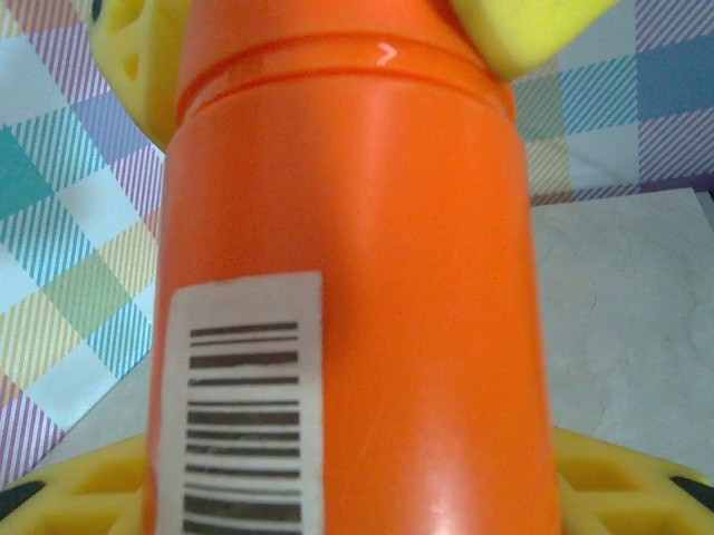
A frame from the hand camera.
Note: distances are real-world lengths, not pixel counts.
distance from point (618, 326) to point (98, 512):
443 mm
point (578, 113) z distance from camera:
600 mm
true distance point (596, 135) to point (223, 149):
681 mm
